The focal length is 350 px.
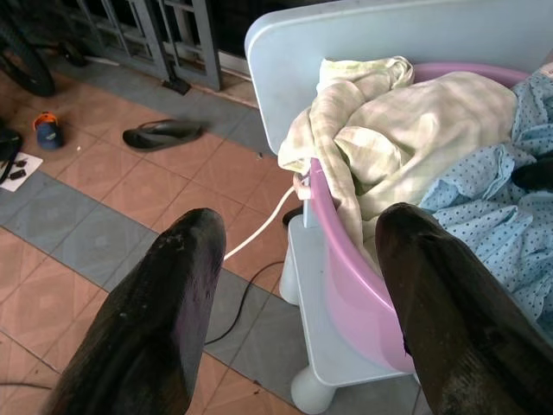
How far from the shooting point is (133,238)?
93.0 cm

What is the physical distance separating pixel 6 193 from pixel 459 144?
1176mm

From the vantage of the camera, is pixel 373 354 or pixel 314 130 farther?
pixel 373 354

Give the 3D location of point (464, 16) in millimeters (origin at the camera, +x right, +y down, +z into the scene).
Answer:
(197, -202, 366)

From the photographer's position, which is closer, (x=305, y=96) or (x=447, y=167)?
(x=447, y=167)

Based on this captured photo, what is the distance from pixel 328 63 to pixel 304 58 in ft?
0.089

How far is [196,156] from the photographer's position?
104.4cm

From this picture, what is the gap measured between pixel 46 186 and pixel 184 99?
1.618 feet

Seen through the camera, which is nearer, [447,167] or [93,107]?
[447,167]

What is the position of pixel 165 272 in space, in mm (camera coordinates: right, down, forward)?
(-22, 13, 66)

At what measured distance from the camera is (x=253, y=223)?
946 millimetres

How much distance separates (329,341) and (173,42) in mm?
1013

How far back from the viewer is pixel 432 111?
0.288m

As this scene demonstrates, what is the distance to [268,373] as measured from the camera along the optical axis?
0.776m

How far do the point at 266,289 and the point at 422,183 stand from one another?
64.3 cm

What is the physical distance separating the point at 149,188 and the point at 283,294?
49.2cm

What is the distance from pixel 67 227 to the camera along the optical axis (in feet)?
3.104

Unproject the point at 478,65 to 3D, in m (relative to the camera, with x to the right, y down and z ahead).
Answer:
(0.220, -0.156, 0.381)

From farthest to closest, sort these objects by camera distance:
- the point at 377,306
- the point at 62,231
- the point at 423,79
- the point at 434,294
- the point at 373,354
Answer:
1. the point at 62,231
2. the point at 373,354
3. the point at 423,79
4. the point at 377,306
5. the point at 434,294

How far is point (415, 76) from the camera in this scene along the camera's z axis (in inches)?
14.82

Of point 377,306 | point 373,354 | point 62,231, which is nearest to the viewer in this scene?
point 377,306

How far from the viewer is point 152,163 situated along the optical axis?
3.397 feet

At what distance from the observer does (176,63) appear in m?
1.142
